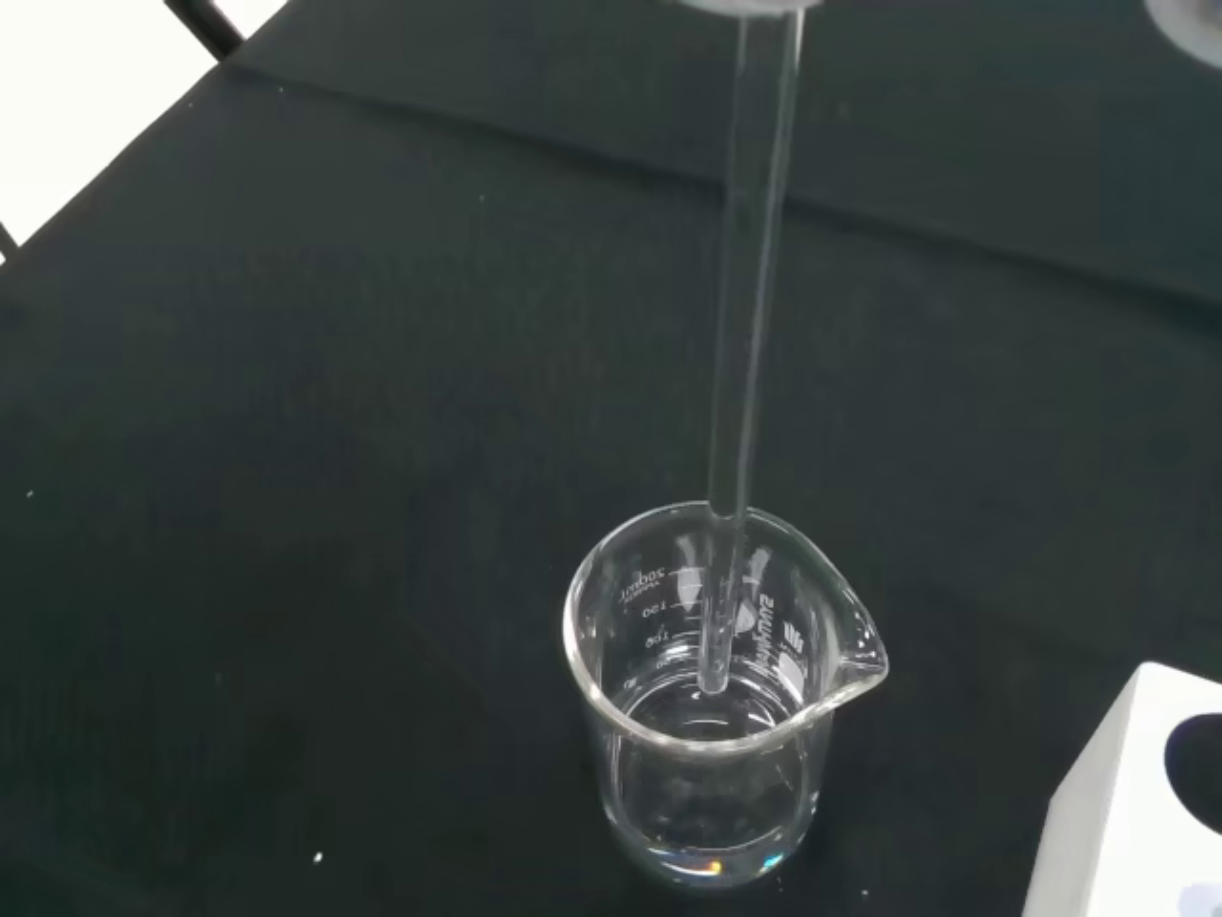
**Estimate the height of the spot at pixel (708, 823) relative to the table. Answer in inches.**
It's 1.9 inches up.

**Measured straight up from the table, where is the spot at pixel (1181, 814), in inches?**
It's 3.2 inches up.

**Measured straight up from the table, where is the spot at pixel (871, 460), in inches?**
It's 0.0 inches up.

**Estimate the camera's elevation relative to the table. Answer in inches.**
The camera is at 13.2 inches.

